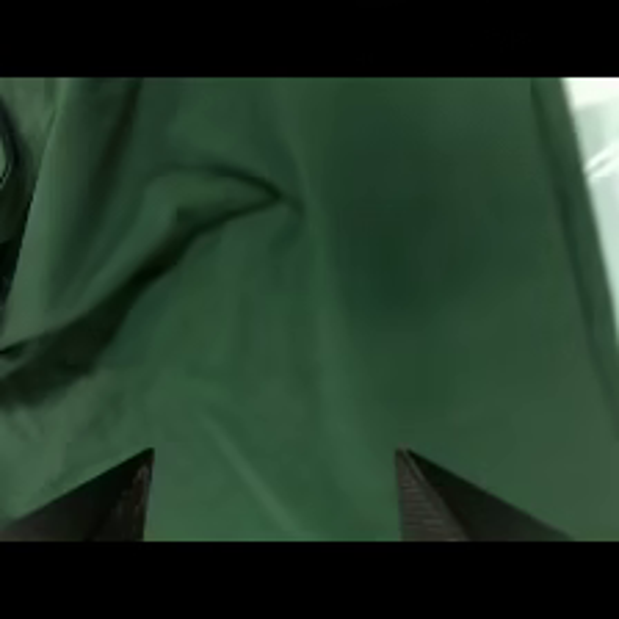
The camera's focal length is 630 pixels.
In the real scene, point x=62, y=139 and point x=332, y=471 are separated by 24.2 centimeters, point to point.
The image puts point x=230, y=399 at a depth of 35.3 centimeters.
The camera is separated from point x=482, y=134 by 23.8 centimeters.
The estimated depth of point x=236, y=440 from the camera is 35.9 centimeters.
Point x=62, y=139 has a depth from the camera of 36.6 centimeters.
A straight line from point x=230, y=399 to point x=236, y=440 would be 2.5 centimeters long.
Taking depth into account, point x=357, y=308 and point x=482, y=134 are 9.0 centimeters apart.
